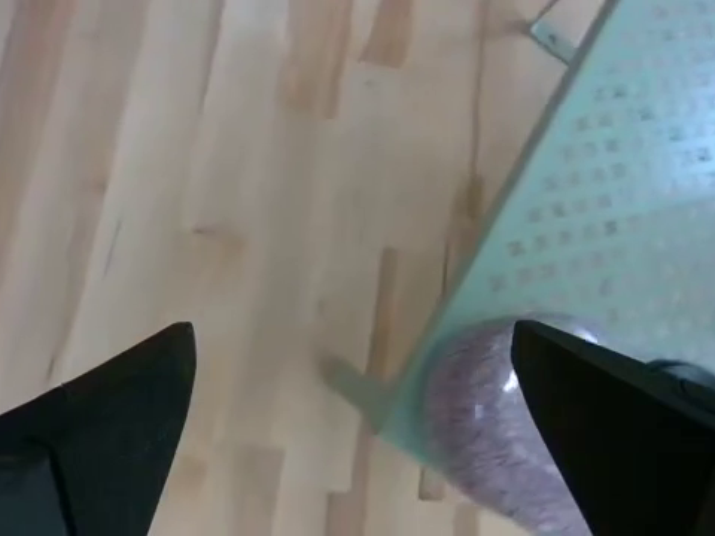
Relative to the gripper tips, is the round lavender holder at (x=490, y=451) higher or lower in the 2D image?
The round lavender holder at (x=490, y=451) is lower in the 2D image.
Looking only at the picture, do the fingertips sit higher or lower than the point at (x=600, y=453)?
In the picture, the fingertips appear higher than the point at (x=600, y=453).
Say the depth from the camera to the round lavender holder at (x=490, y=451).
The depth is 5.7 inches.
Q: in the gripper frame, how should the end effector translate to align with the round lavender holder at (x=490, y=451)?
Correction is 1.6 inches to the right and 1.8 inches down.
